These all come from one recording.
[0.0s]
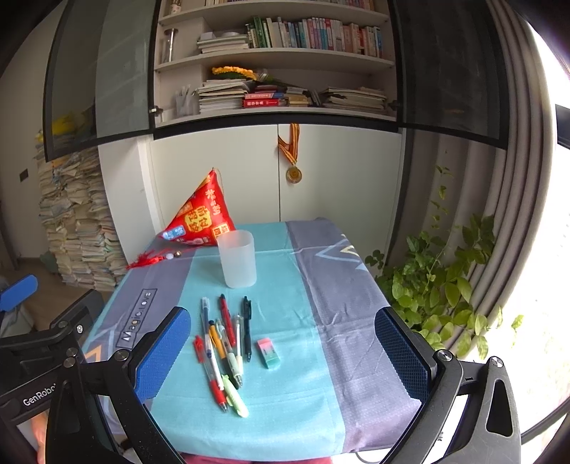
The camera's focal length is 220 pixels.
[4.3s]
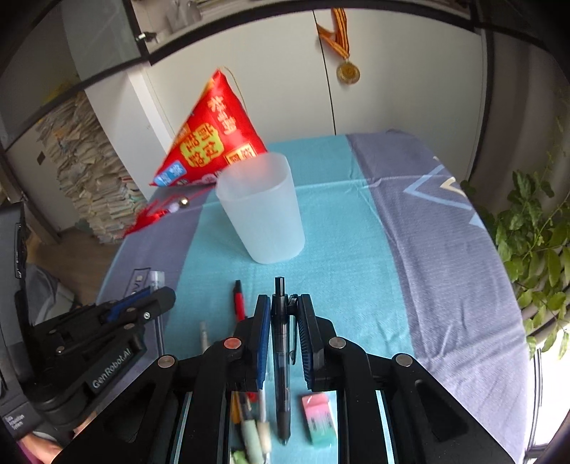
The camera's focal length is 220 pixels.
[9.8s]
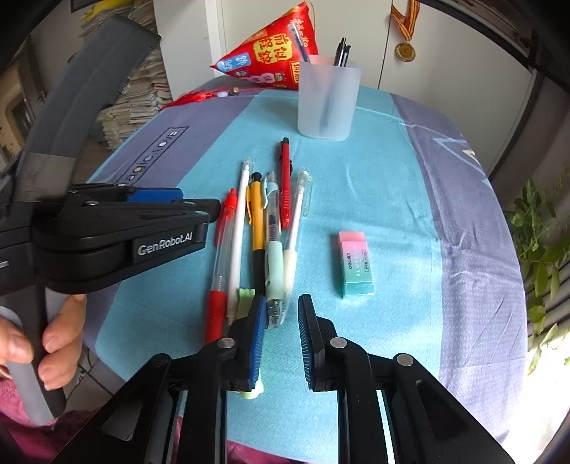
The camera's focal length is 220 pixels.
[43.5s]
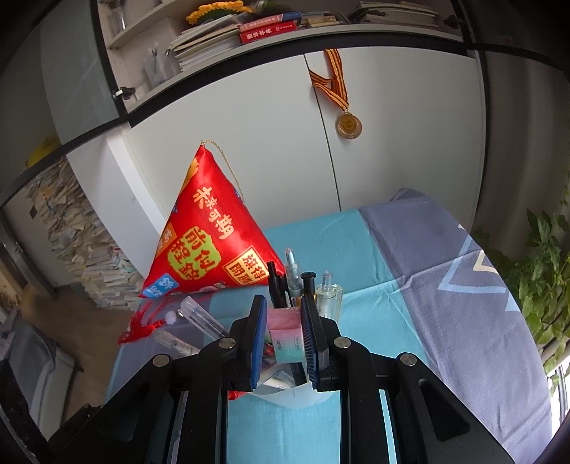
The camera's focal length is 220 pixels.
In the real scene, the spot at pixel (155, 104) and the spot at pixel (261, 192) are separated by 40 cm, point to point.
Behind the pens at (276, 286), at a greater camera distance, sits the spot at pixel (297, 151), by 36 cm.
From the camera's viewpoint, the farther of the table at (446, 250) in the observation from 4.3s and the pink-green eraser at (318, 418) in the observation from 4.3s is the table.
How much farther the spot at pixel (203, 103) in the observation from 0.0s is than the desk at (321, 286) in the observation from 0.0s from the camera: 27 cm.
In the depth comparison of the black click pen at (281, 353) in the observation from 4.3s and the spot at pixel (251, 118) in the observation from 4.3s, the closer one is the black click pen at (281, 353) in the observation from 4.3s.
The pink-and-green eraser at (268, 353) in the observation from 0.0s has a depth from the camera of 29 cm.
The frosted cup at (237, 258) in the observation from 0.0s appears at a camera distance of 39 cm.
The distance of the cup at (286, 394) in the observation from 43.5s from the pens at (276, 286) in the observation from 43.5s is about 7 cm.
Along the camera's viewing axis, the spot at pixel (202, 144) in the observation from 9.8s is 24 cm out.
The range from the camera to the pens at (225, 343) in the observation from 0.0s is 30 cm.
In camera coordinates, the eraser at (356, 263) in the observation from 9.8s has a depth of 14 cm.
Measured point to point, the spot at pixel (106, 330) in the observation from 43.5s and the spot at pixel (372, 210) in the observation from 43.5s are 165 cm apart.
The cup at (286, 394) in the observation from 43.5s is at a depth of 12 cm.
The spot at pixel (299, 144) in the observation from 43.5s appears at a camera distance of 50 cm.
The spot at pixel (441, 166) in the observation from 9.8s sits 22 cm from the camera.
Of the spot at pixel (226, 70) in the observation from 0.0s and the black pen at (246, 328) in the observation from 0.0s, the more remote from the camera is the spot at pixel (226, 70) in the observation from 0.0s.
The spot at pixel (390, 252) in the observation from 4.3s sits 21 cm from the camera.
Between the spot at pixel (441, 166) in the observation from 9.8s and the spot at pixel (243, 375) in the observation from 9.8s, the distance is 31 cm.
